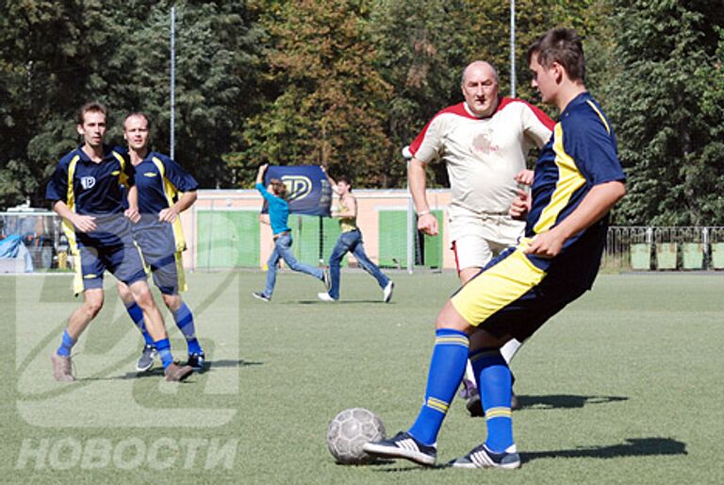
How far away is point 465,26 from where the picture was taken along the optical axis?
62.3 m

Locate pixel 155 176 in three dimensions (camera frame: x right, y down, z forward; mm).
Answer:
(-1800, -570, 11648)

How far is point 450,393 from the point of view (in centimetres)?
651

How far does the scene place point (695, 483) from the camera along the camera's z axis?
630 centimetres

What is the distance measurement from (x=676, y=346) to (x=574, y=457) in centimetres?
748

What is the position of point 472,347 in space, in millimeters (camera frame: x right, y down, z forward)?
(576, 546, 6957)

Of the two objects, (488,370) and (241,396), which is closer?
(488,370)

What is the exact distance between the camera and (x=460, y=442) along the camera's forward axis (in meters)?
7.58

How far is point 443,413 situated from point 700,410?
9.82ft

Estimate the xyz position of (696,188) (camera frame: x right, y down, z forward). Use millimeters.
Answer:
(13004, -2109, 52094)

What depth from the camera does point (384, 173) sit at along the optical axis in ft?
206

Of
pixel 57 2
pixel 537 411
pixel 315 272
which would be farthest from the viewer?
pixel 57 2

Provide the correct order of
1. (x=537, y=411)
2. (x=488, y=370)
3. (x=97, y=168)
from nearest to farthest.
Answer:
(x=488, y=370)
(x=537, y=411)
(x=97, y=168)

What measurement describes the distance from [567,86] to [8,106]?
52.4 metres

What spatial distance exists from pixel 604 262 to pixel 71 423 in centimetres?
3695

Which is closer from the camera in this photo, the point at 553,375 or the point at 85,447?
the point at 85,447

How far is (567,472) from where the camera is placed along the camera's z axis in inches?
259

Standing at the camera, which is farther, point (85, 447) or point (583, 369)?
point (583, 369)

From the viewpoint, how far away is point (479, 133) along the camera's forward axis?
9.31 m

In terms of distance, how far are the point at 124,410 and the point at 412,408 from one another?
1903 mm

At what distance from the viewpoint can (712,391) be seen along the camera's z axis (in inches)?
395

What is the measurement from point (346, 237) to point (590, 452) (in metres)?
15.5

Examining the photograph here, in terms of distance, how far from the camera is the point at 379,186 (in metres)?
63.6
